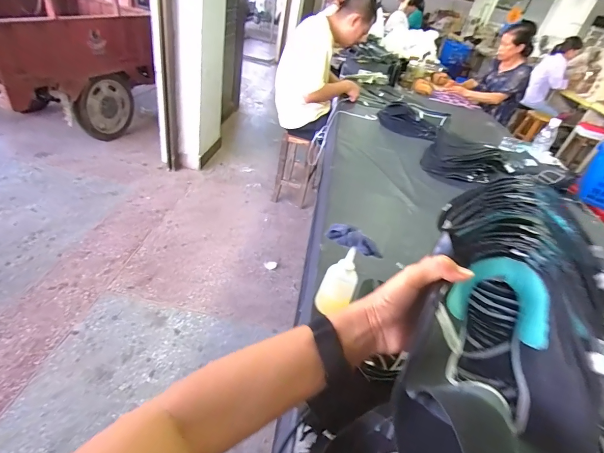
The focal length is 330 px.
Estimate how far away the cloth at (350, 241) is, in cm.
54.7
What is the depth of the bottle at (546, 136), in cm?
144.7
